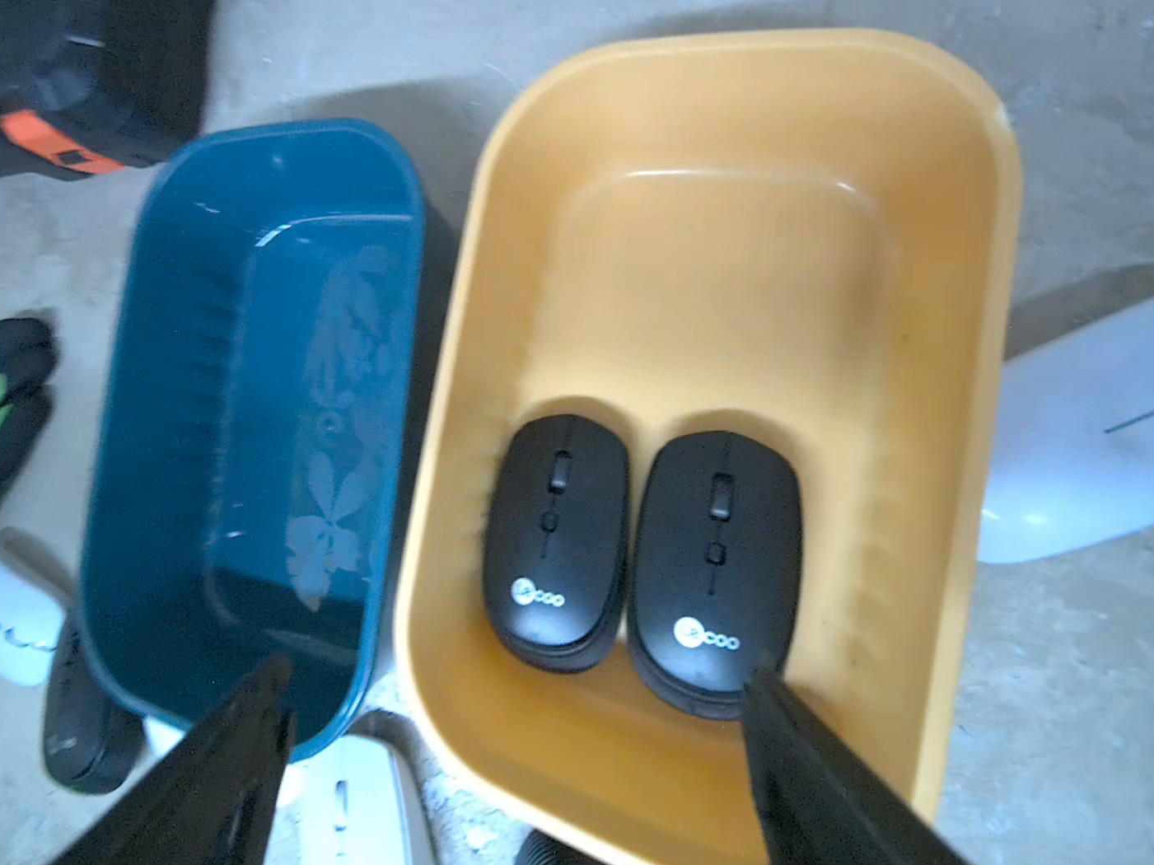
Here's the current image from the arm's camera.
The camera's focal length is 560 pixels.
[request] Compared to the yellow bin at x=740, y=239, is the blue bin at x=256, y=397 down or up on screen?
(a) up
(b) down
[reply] (b)
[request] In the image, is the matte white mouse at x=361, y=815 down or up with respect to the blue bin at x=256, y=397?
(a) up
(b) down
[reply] (b)
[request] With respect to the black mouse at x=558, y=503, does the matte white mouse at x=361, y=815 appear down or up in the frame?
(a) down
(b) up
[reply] (a)
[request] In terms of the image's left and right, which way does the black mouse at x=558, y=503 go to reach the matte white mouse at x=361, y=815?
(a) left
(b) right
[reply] (a)
